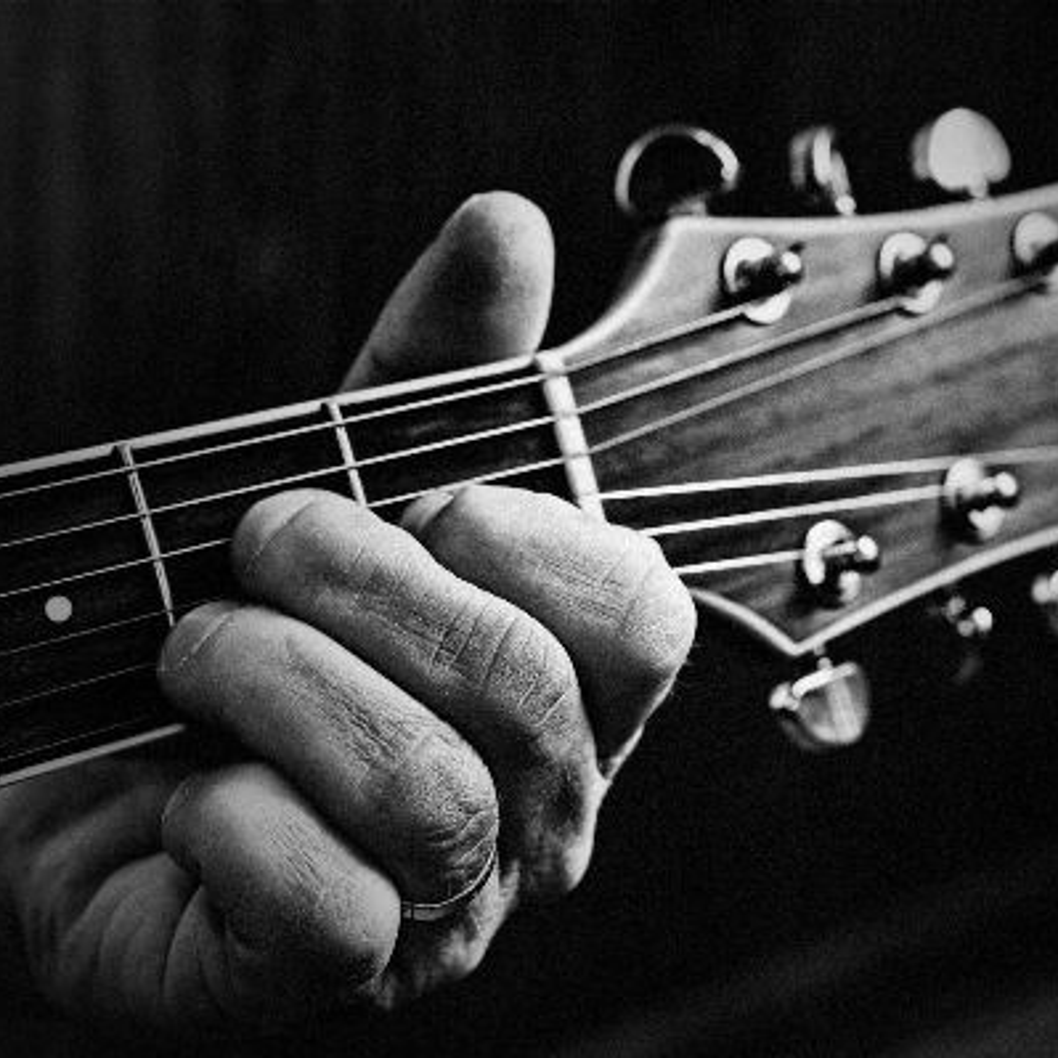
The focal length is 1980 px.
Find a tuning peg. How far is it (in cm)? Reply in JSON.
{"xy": [674, 173], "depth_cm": 33.7}
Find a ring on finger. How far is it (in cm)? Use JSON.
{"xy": [452, 900], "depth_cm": 28.8}
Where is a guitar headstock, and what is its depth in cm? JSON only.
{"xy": [884, 401], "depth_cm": 34.5}
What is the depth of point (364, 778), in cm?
27.6
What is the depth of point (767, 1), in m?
0.433
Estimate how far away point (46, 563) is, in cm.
29.1
